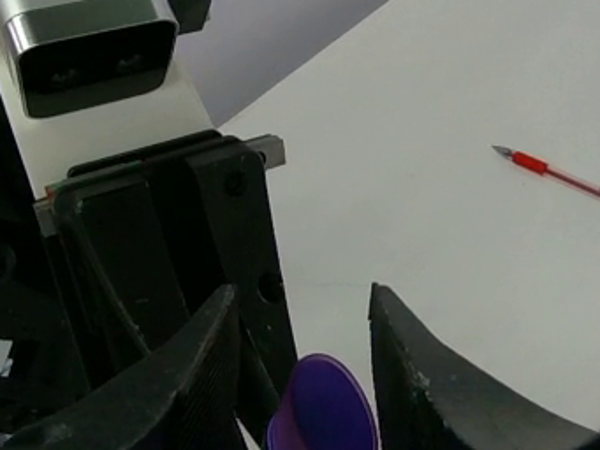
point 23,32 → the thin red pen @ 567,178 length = 476 millimetres
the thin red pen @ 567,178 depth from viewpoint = 546 millimetres
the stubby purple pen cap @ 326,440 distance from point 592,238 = 426 millimetres
